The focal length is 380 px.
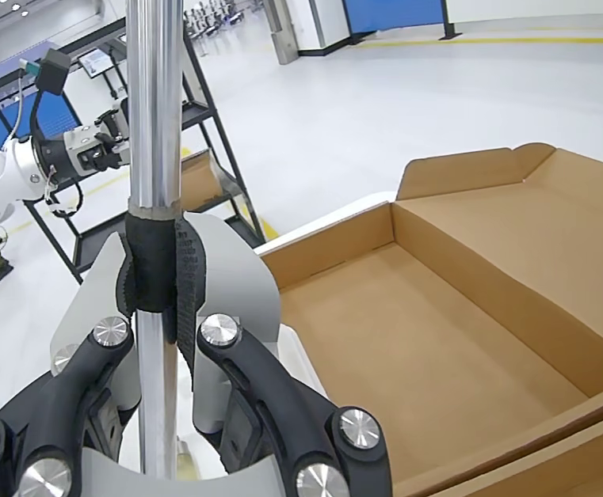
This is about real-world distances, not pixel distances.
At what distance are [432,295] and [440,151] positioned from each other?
169.1cm

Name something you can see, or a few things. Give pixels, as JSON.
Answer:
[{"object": "long shiny metal rod", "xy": [152, 61]}]

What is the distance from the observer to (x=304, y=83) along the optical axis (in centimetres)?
380.1

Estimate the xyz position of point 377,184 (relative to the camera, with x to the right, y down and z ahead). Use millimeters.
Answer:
(336, -288, 1959)

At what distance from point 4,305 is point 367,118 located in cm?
262.8

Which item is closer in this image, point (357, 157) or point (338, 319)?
point (338, 319)

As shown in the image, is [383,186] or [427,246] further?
[383,186]

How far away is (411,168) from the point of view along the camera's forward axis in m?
0.557

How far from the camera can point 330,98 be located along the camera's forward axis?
3192 mm

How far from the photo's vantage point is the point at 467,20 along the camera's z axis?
10.993ft

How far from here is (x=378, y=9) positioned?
4.093 metres

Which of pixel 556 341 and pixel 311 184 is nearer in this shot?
pixel 556 341

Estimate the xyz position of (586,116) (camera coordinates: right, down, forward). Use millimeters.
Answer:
(1231, -569, 1912)

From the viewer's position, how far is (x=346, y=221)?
1.811ft

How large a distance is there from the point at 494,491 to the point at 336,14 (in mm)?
4924

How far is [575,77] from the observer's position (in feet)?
7.343

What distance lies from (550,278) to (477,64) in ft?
9.340

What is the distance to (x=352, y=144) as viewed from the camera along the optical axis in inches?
94.10
